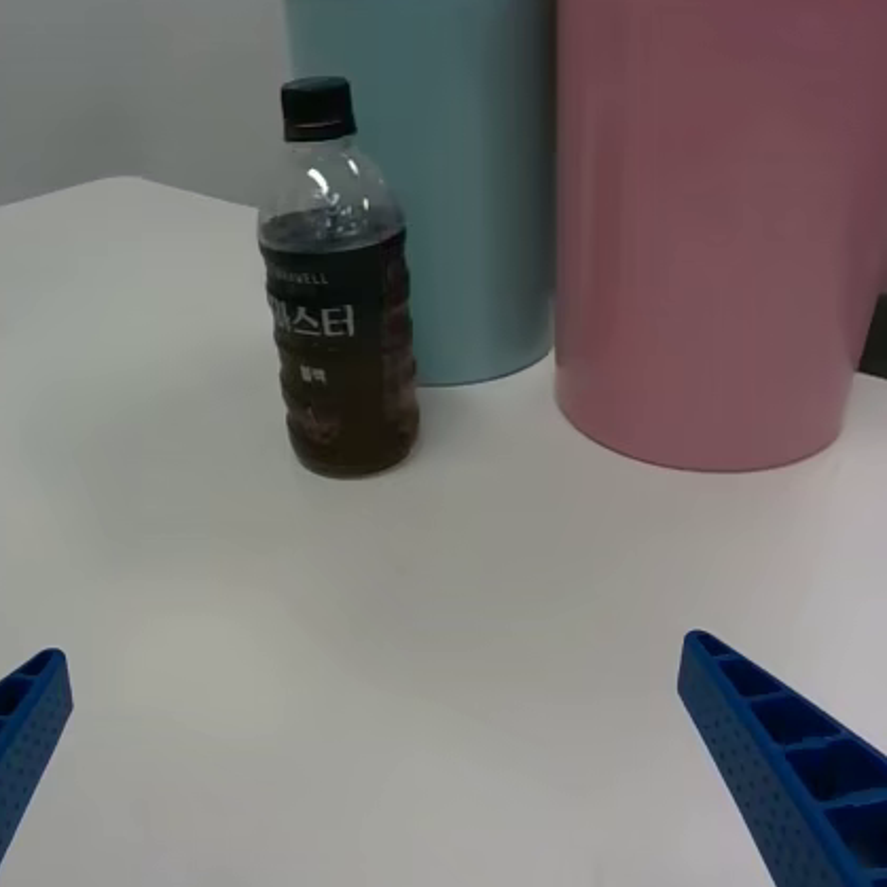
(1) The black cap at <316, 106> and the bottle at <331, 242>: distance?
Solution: 5.5 centimetres
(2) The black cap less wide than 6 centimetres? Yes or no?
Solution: Yes
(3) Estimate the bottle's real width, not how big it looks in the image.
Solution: 6.2 centimetres
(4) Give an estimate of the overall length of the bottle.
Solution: 18.2 centimetres
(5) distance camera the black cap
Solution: 34.1 centimetres
